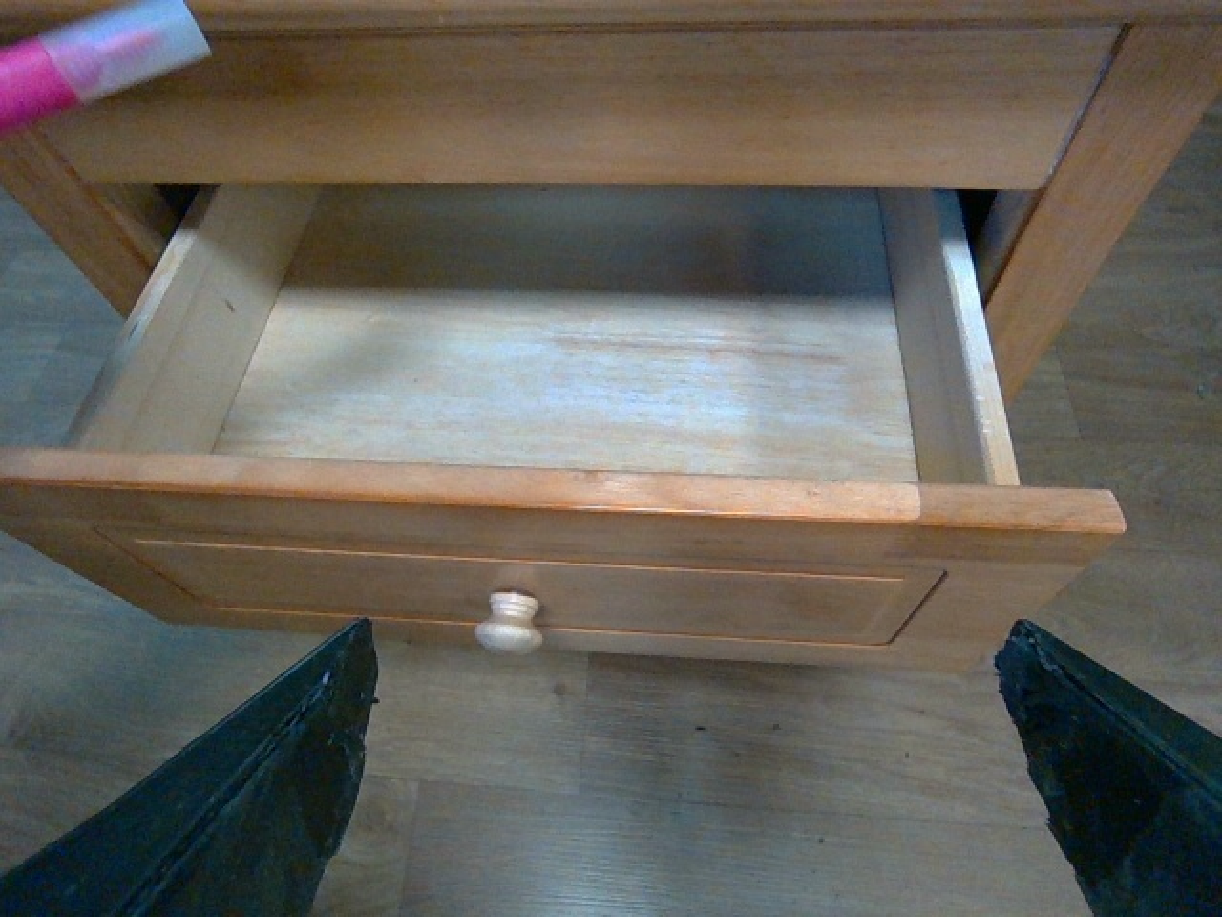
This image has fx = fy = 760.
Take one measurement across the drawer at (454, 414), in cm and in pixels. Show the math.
Actual size ≈ 34.3 cm
Edge pixels: (84, 404), (1006, 431)
Apparent size = sqrt((1006 - 84)^2 + (431 - 404)^2) = 922 px
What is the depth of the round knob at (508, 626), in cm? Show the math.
Actual size ≈ 2.1 cm
Edge pixels: (508, 593), (508, 652)
Apparent size = 652 - 593 = 59 px
Depth = focal length * actual size / apparent size = 760 * 2.1 / 59 = 27.1 cm
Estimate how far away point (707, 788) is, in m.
0.550
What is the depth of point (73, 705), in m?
0.614
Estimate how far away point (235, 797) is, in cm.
6.8
